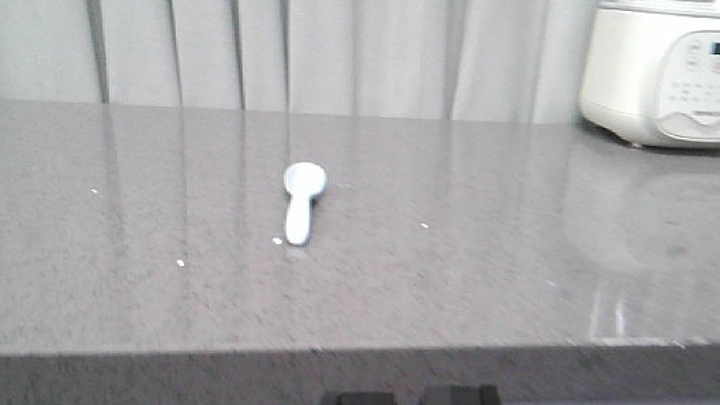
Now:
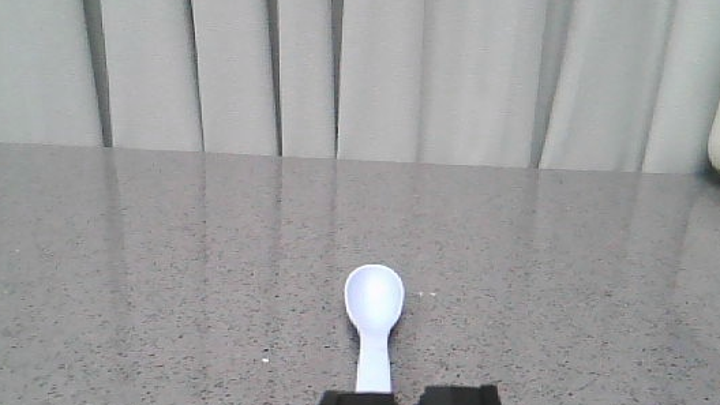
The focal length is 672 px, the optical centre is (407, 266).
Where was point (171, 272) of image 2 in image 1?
[165, 173]
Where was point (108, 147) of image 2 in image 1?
[106, 104]
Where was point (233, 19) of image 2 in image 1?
[204, 1]
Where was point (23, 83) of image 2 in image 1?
[37, 52]
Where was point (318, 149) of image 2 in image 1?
[274, 104]
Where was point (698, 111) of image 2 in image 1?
[572, 73]
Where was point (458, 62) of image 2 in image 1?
[384, 35]
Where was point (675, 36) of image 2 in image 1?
[551, 14]
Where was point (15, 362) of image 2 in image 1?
[70, 211]
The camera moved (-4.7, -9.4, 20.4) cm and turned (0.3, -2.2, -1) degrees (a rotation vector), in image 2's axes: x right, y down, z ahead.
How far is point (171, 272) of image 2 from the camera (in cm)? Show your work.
Same point in image 1: (165, 173)
Lens distortion: small
Without the rotation = (165, 173) rotated by (-0.3, 2.2, 1) degrees = (196, 174)
Disparity in y = 174 - 272 = -98 px
Pixels from centre = 174 - 266 = -92 px
Depth = (focal length · move down - pixels from centre · move ahead) / disparity = (672 · (-9.4) - (-92) · 20.4) / (-98) = (-6316.8 - (-1876.8)) / (-98) = -4440 / (-98) = 45.3 cm
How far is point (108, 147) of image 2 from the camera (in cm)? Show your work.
Same point in image 1: (106, 104)
Lens distortion: small
Without the rotation = (106, 104) rotated by (-0.3, 2.2, 1) degrees = (140, 105)
Disparity in y = 105 - 147 = -42 px
Pixels from centre = 105 - 266 = -161 px
Depth = (focal length · move down - pixels from centre · move ahead) / disparity = (672 · (-9.4) - (-161) · 20.4) / (-42) = (-6316.8 - (-3284.4)) / (-42) = -3032.4 / (-42) = 72.2 cm
